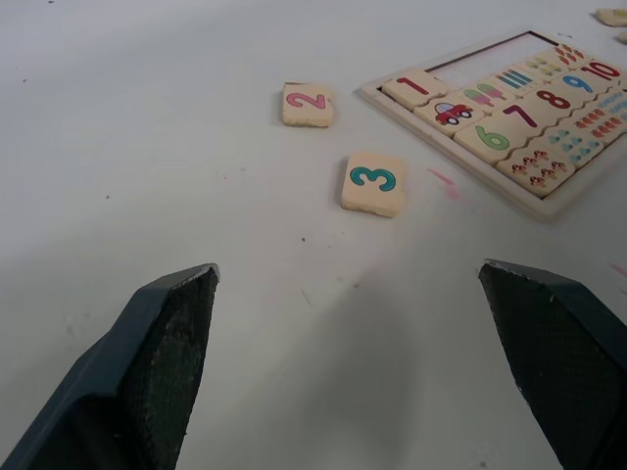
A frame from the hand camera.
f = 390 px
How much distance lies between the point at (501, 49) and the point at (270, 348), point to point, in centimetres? ~28.9 cm
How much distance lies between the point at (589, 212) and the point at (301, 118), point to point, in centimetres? ~14.9 cm
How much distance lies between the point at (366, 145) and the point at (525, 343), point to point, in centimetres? ~13.7 cm
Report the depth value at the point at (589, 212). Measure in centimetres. ~18.2 cm
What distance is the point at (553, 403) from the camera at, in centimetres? ~7.3 cm
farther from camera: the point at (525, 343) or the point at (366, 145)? the point at (366, 145)
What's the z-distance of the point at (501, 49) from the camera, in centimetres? ~29.0 cm
